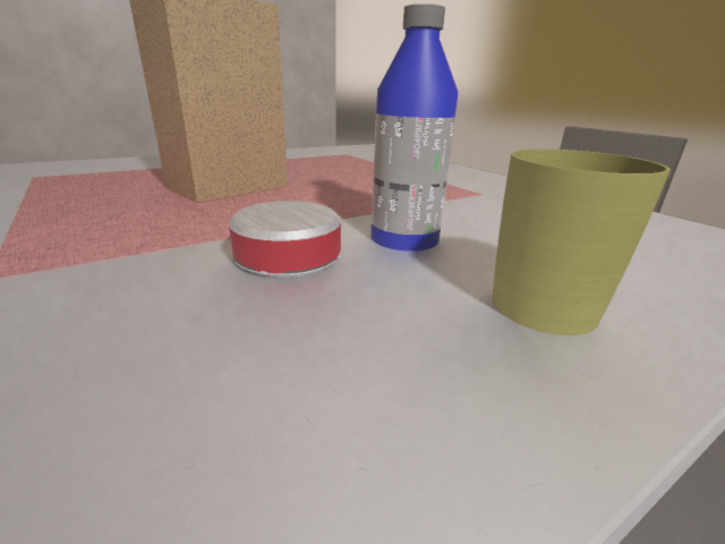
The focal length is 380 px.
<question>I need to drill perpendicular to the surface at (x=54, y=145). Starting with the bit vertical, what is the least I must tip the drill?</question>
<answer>90 deg</answer>
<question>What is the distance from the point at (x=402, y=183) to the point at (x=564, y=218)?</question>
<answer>139 mm</answer>
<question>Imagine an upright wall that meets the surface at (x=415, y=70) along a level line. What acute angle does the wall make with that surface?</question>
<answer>28 deg</answer>
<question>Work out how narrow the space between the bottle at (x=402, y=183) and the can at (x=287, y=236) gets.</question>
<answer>37 mm</answer>
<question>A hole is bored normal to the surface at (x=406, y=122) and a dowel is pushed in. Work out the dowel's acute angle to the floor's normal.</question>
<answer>90 deg</answer>
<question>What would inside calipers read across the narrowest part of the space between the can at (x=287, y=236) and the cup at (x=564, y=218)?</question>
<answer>114 mm</answer>
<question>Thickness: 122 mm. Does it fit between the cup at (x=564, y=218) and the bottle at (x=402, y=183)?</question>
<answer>no</answer>
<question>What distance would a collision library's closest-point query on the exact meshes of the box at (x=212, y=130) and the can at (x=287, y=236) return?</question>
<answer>144 mm</answer>
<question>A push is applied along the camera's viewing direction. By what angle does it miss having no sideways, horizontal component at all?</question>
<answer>64 deg</answer>
